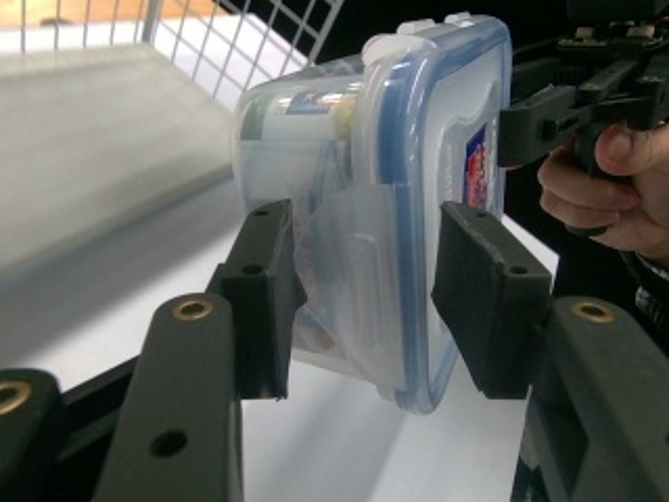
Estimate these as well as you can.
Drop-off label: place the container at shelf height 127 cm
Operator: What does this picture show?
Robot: A clear plastic container with a lid sits between the dark jaws of a gripper, with a person's hand visible on the right.
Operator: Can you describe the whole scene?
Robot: Two dark gripper fingers reach in from the bottom of the view on either side of a see-through lidded container tipped on its side. A wire grid and a pale panel are at the left above a white surface. At the right, a hand holds another dark mechanical device against a black background.
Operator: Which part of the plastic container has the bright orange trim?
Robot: None of it does; the trim around the lid is blue.
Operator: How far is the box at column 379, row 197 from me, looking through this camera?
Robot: 4.3 inches.
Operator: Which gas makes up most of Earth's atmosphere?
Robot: Nitrogen
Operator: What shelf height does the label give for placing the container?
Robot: The label gives a shelf height of 127 cm.
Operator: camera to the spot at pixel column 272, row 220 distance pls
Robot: 4.2 inches.
